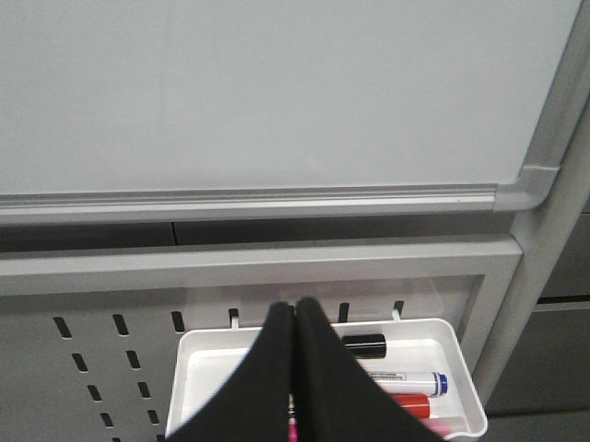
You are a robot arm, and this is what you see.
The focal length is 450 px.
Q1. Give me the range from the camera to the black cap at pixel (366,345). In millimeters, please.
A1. Its depth is about 332 mm.

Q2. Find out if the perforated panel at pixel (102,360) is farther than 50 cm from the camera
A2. No.

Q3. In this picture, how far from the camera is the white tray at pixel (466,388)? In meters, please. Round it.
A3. Somewhere near 0.30 m.

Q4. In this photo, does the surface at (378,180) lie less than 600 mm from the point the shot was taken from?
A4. Yes.

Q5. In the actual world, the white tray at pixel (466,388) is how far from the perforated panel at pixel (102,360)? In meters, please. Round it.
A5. I'd say 0.26 m.

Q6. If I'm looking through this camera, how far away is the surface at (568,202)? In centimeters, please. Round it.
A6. 26 cm or so.

